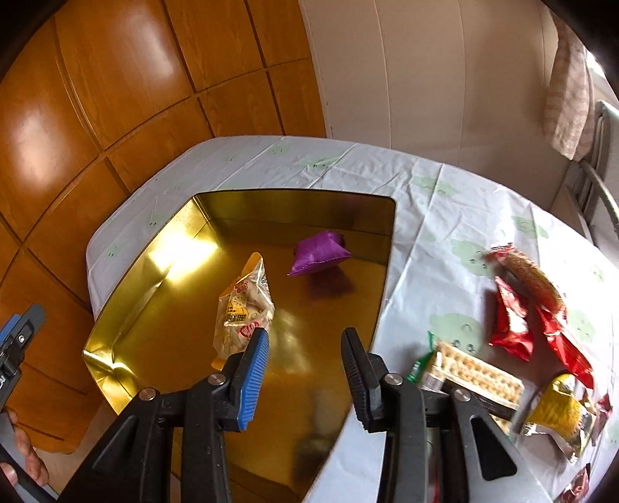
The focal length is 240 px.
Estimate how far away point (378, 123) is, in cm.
108.7
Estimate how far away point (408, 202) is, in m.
0.272
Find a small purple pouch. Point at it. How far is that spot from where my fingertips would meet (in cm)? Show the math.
Where the fingertips would meet: at (306, 335), depth ≈ 12.9 cm
Small purple pouch: at (319, 252), depth ≈ 21.1 cm
Forward = object depth − fingertip depth = 21.1 − 12.9 = 8.2 cm
Right of the fingertips ≈ 1.2 cm
Down from the fingertips ≈ -5.2 cm
Distance = √(forward² + right² + down²) = √(8.2² + 1.2² + (-5.2)²) = 9.8 cm
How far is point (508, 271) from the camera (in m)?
0.186
